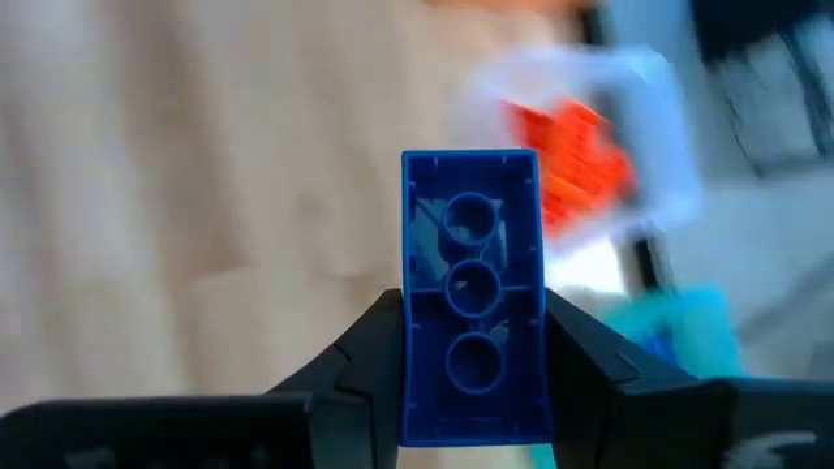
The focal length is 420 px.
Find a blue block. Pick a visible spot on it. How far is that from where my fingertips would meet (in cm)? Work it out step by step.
Where the fingertips would meet: pixel (466, 307), depth ≈ 10.9 cm
Blue block: pixel (476, 404), depth ≈ 8.7 cm
Forward = object depth - fingertip depth = 8.7 - 10.9 = -2.2 cm
Right of the fingertips ≈ 0.0 cm
Down from the fingertips ≈ 1.6 cm
Total distance = sqrt(forward^2 + right^2 + down^2) = sqrt((-2.2)^2 + 0.0^2 + 1.6^2) = 2.7 cm
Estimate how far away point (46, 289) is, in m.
0.176
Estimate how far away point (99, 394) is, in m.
0.181
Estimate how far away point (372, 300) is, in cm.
25.1
